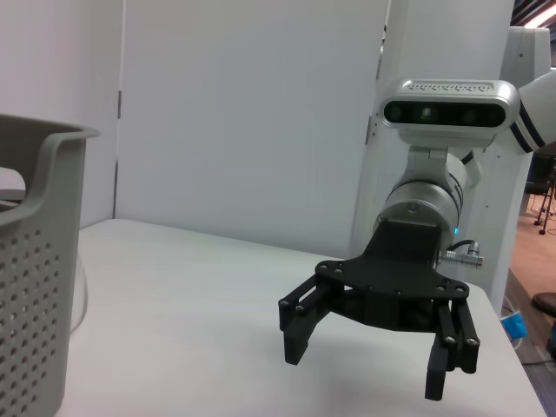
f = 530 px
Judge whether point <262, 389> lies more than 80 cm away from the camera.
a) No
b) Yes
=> a
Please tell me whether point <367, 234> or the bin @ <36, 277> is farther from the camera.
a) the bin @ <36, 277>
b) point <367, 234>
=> b
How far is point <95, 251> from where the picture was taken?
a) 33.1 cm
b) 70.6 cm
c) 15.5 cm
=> b
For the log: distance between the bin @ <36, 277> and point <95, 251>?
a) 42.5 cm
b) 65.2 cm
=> a
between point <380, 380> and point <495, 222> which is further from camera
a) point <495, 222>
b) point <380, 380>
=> a
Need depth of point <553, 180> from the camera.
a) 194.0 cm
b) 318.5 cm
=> b
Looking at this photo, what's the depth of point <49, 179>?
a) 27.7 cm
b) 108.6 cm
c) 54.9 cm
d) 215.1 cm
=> a
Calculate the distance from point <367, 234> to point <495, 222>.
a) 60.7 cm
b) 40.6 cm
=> b
